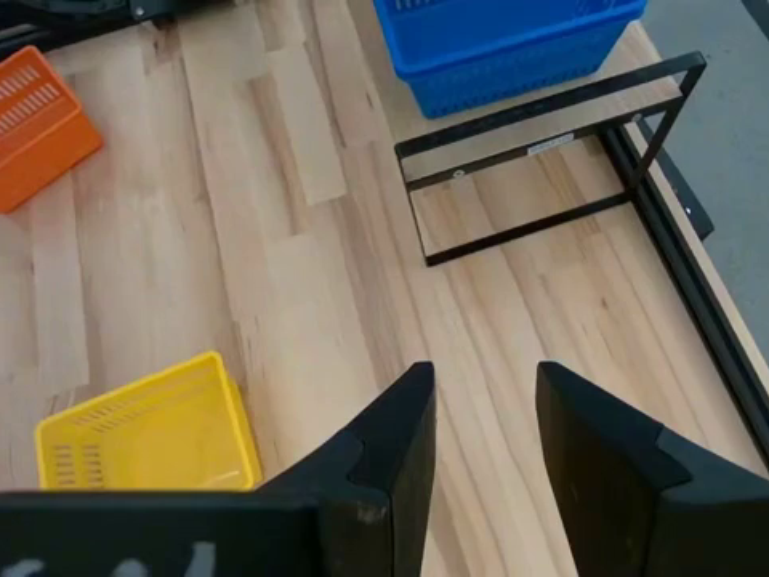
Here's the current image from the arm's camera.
Query: If you kept only the pixel columns with index below width / 2, would the yellow basket at pixel (156, 435) still be visible?
Result: yes
Query: Should a centred tool travel towards or away from the left side of the frame to grab the yellow basket at pixel (156, 435)?
Result: towards
